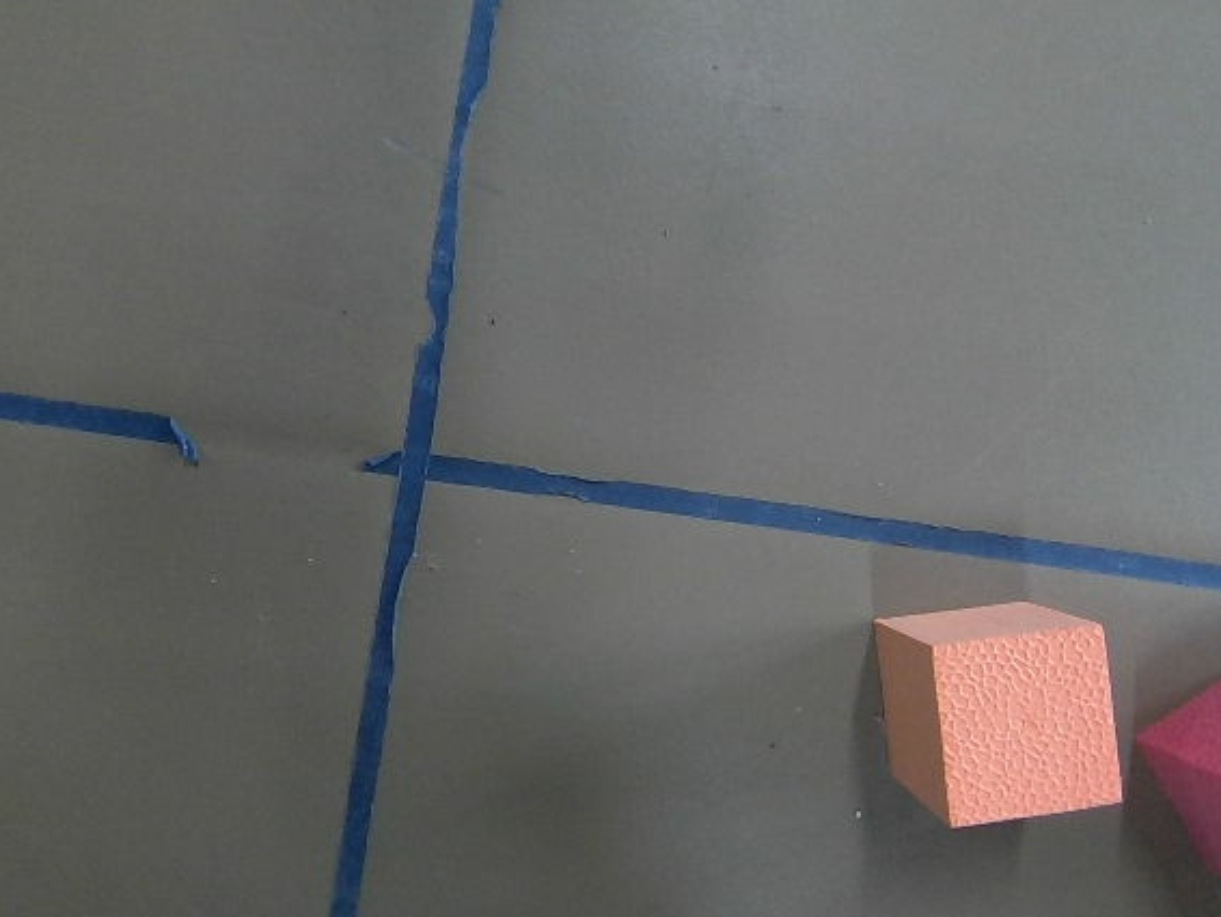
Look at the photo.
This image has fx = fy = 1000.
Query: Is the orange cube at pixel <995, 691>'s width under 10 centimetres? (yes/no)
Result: Yes.
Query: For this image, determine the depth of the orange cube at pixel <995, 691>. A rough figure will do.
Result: About 13 inches.
